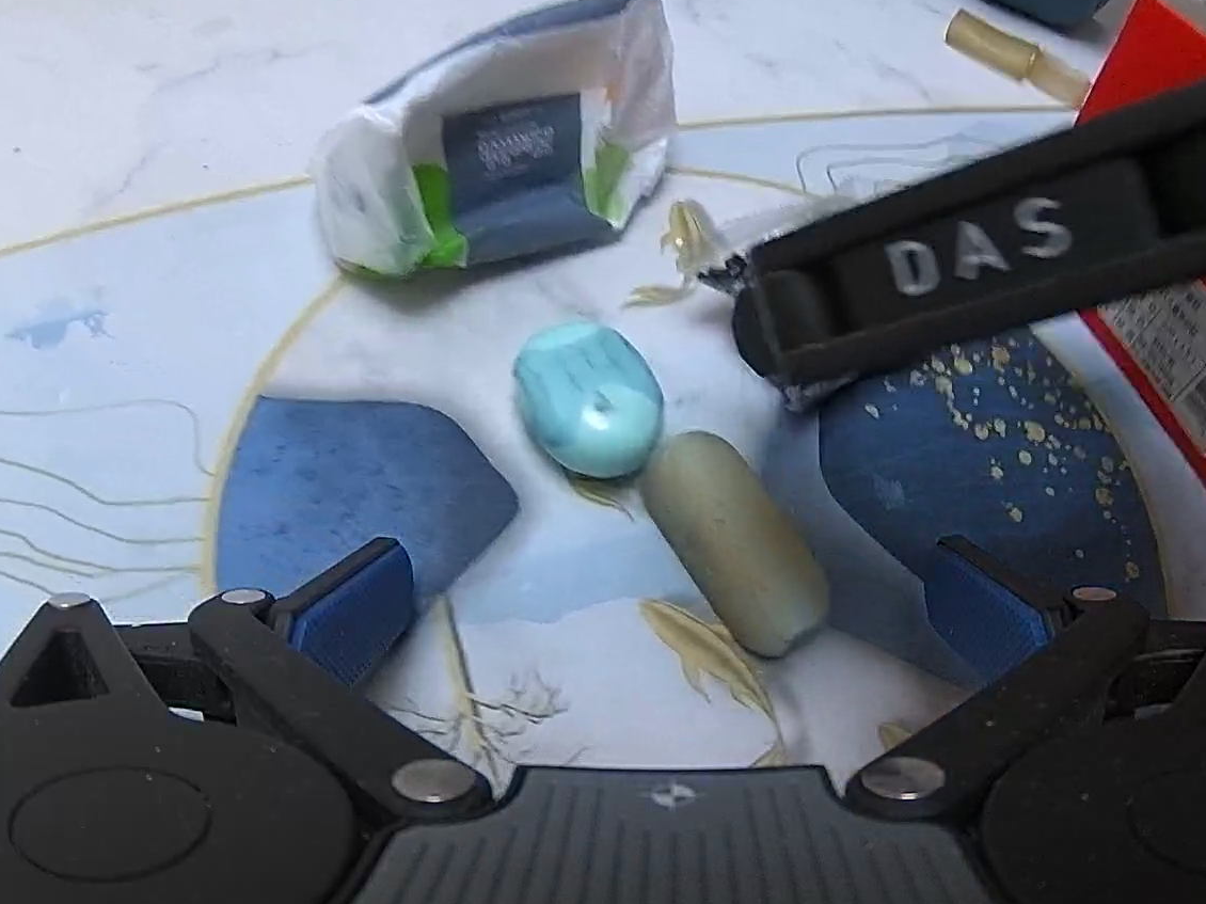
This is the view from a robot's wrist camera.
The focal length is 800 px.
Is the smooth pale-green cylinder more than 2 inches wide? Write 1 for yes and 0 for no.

0

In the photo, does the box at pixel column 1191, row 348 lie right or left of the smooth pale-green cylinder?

Right

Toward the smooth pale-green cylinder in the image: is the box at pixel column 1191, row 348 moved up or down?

Down

